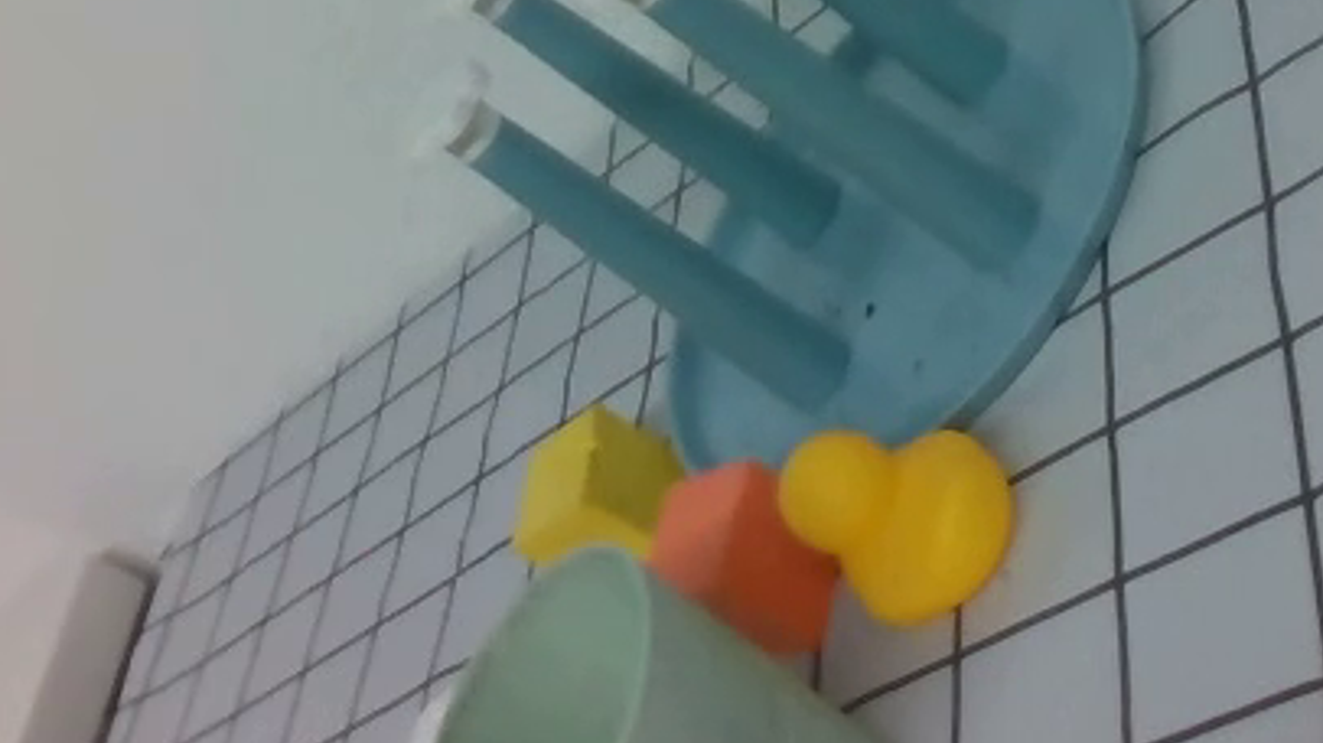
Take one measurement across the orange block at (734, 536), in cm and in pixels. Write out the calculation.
Actual size ≈ 5.1 cm
Opposite edges: (668, 490), (829, 602)
Apparent size = √((829 − 668)² + (602 − 490)²) = 196 px
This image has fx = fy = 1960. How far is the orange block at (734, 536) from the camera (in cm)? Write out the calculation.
Distance = focal length × actual size ÷ apparent size = 1960 × 5.1 ÷ 196 = 51.0 cm
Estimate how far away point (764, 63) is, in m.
0.468
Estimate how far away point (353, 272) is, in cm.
85.7
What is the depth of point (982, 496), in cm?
46.0
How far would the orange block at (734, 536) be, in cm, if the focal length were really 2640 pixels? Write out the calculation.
Distance = focal length × actual size ÷ apparent size = 2640 × 5.1 ÷ 196 = 68.7 cm
